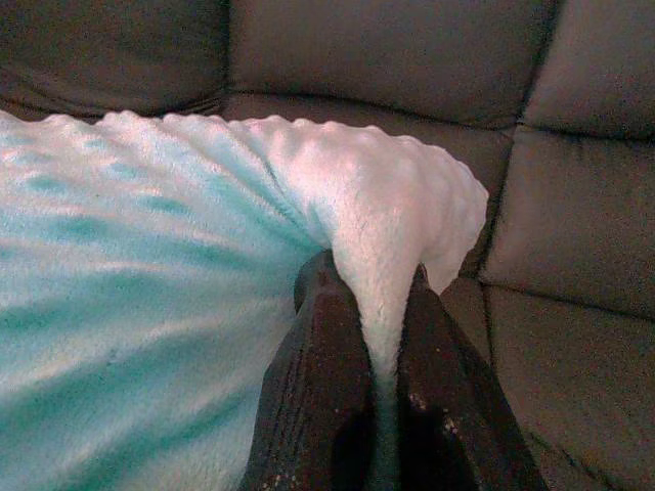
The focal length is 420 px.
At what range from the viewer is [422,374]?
61 mm

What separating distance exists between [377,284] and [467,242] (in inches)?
3.12

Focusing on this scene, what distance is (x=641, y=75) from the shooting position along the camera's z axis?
0.570 meters

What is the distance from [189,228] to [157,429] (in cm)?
4.8

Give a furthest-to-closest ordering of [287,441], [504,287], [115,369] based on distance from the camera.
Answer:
[504,287] → [115,369] → [287,441]

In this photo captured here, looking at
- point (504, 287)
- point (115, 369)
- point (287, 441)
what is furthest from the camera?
point (504, 287)

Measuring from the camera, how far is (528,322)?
0.611 m

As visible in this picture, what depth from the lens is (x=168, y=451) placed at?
7.4 centimetres

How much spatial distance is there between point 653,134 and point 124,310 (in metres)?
0.774

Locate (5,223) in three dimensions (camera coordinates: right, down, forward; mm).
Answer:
(-74, -4, 94)

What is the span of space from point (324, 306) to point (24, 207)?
8.1 centimetres

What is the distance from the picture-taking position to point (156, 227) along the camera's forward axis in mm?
103

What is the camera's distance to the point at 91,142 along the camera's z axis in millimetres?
126

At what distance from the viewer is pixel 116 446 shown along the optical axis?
0.072m

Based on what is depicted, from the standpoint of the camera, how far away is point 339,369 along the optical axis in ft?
0.201

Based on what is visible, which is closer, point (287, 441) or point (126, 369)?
point (287, 441)

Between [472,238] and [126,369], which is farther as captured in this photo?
[472,238]

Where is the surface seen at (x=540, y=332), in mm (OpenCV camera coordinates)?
(306, 131, 593)

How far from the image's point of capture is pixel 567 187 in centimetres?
63.8

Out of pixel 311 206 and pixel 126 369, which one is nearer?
pixel 126 369

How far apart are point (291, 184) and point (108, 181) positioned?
0.168 feet

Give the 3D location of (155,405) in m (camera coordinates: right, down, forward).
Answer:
(-0.033, 0.031, 0.077)
